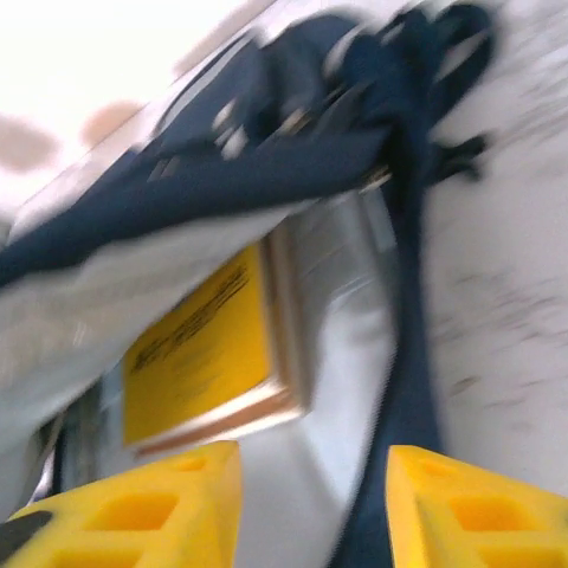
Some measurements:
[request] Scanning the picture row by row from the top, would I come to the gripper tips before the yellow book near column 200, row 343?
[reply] no
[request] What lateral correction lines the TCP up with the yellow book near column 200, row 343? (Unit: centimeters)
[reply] 7.5 cm to the left
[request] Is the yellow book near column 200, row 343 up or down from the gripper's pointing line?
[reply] down
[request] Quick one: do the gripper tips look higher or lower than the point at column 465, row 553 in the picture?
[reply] higher
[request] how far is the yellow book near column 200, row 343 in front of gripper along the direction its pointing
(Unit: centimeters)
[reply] 19.0 cm
